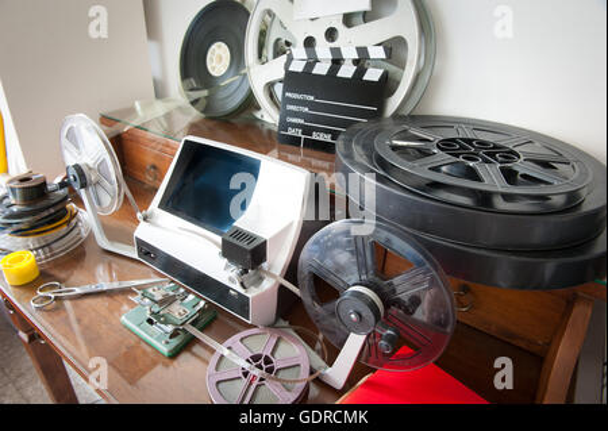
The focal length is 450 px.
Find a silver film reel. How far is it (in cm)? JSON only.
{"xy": [264, 360], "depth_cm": 48.9}
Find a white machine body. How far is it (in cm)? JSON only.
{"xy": [203, 234], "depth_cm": 57.3}
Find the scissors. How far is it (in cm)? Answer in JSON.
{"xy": [73, 292], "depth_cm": 57.5}
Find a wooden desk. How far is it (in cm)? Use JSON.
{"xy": [478, 326], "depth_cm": 54.8}
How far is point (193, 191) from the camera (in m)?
0.615
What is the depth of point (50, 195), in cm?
66.5
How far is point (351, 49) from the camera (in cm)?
63.2
